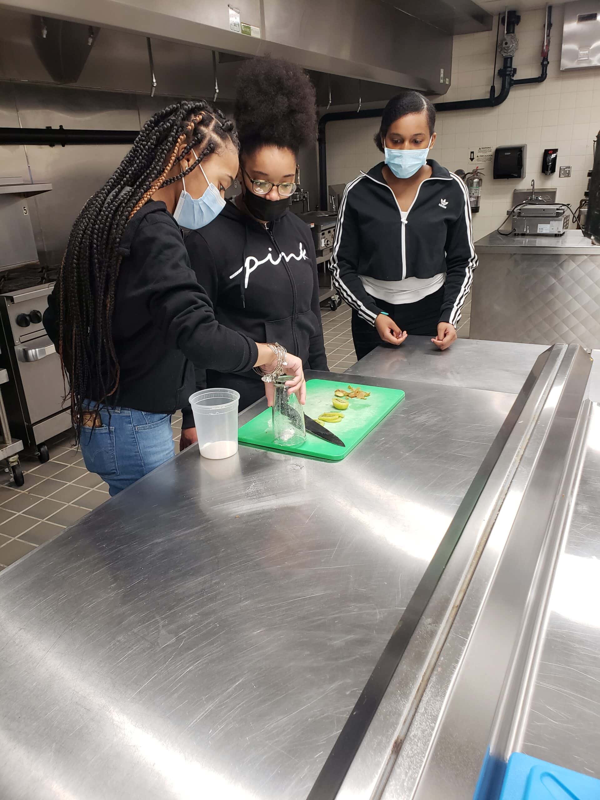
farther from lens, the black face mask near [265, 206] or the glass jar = black face mask
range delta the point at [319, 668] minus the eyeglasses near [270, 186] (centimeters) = -79
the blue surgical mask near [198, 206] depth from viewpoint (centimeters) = 179
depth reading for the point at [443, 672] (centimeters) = 114
